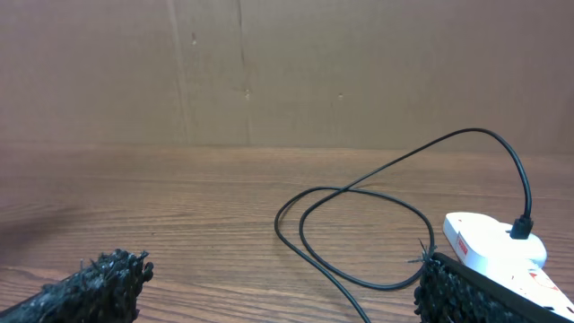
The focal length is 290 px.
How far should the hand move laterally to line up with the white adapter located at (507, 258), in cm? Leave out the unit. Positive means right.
20.5
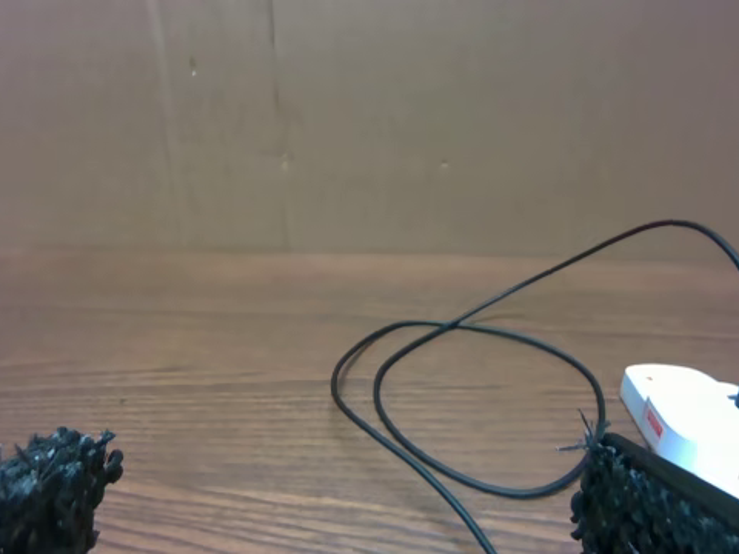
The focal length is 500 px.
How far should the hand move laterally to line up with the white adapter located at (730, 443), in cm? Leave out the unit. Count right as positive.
20.5
